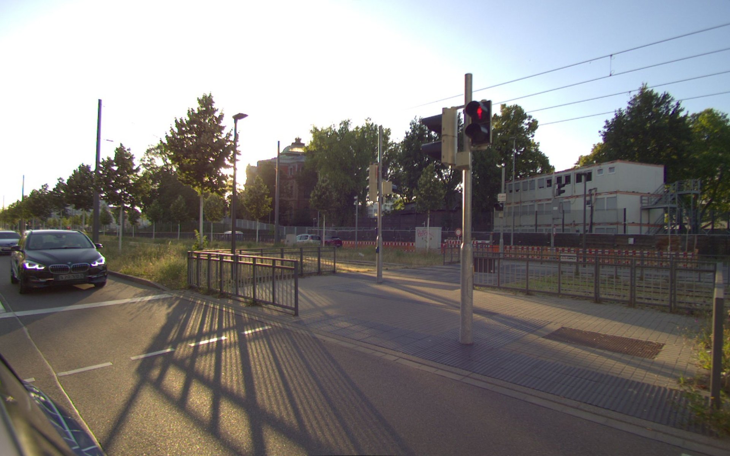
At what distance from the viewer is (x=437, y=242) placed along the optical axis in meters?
30.3

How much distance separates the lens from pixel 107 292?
30.7 ft

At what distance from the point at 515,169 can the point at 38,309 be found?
57.8 metres

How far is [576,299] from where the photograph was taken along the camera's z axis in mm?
8188

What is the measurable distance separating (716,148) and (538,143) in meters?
21.4

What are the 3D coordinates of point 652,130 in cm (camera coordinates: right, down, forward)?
(3163, -1009, 4095)

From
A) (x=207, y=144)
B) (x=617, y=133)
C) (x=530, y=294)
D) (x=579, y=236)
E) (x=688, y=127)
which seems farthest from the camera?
(x=617, y=133)

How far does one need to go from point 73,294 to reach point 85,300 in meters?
1.27

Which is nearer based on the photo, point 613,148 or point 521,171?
point 613,148

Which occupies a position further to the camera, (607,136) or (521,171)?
(521,171)

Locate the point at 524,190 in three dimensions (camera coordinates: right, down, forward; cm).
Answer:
(1986, -419, 4551)

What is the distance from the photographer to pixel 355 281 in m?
11.3

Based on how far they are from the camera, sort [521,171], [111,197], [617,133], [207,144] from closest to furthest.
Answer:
[207,144]
[111,197]
[617,133]
[521,171]

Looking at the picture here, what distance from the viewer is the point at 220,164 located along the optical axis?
1303cm

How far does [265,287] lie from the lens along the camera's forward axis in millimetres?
10066

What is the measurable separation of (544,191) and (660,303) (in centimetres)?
3719

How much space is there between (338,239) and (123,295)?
3300 centimetres

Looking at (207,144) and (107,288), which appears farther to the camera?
(207,144)

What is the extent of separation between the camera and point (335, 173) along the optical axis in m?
63.9

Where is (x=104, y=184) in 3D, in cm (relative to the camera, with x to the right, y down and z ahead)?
(-1352, -217, 2010)

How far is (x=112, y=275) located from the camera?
12.8 metres

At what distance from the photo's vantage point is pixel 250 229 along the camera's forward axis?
3064 inches

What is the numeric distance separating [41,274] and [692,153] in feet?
177
